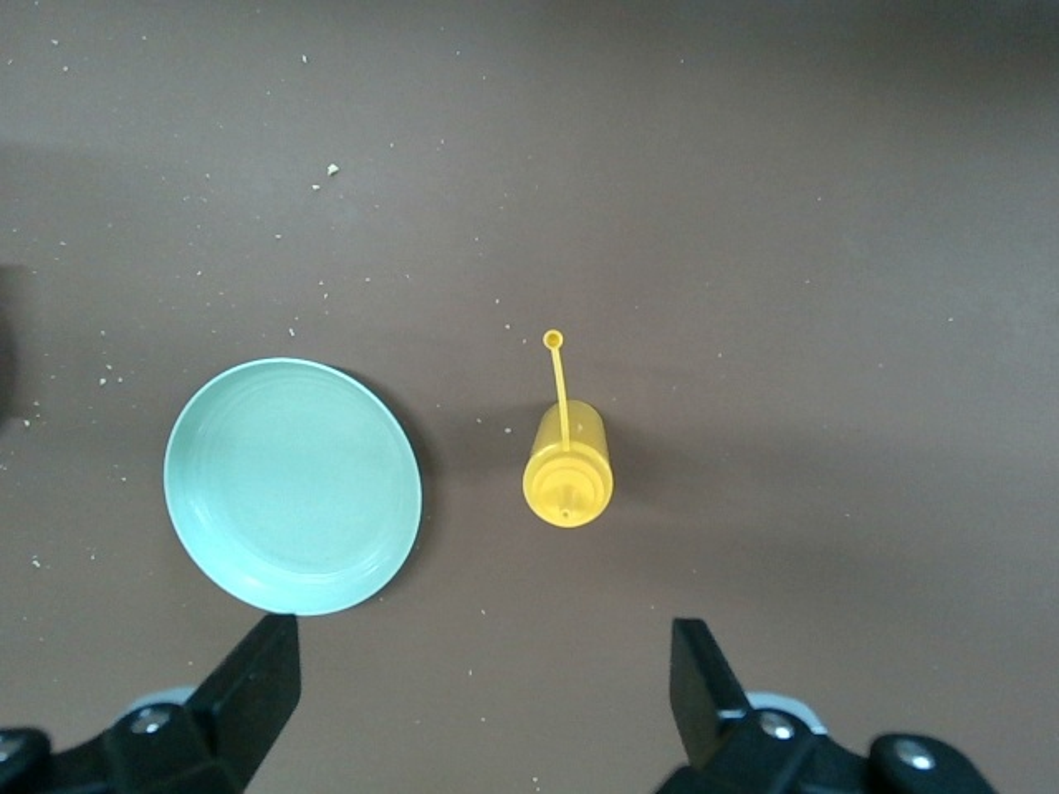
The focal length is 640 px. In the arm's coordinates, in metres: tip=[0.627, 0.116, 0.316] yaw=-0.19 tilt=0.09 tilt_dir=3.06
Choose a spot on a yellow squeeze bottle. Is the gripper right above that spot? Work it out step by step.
Yellow squeeze bottle: pixel (568, 480)
Going straight down, the gripper lands at: (538, 473)
Gap right in the picture ≈ 0.016 m
Gap up in the picture ≈ -0.003 m
Picture right, in the arm's axes = (cos(yaw), sin(yaw)) = (cos(-0.19), sin(-0.19)) = (0.982, -0.189)
Picture up, in the arm's axes = (-sin(yaw), cos(yaw)) = (0.189, 0.982)
Move = gap right × picture right + gap up × picture up = 0.016 × (0.982, -0.189) + (-0.003) × (0.189, 0.982) = (0.015, -0.006) m
Target = tip + move = (0.627, 0.116) + (0.015, -0.006) = (0.642, 0.110) m
Distance to move = √(0.015² + (-0.006)²) = 0.016 m
Lined up (within 0.02 m)? 0.016 < 0.02, so yes
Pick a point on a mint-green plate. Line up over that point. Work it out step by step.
Mint-green plate: pixel (292, 472)
Going straight down, the gripper lands at: (538, 473)
Gap right in the picture ≈ -0.201 m
Gap up in the picture ≈ -0.037 m
Picture right, in the arm's axes = (cos(yaw), sin(yaw)) = (cos(-0.19), sin(-0.19)) = (0.982, -0.189)
Picture up, in the arm's axes = (-sin(yaw), cos(yaw)) = (0.189, 0.982)
Move = gap right × picture right + gap up × picture up = -0.201 × (0.982, -0.189) + (-0.037) × (0.189, 0.982) = (-0.204, 0.002) m
Target = tip + move = (0.627, 0.116) + (-0.204, 0.002) = (0.423, 0.118) m
Distance to move = √((-0.204)² + 0.002²) = 0.204 m
Lined up before moving (within 0.02 m)? 0.204 ≥ 0.02, so no
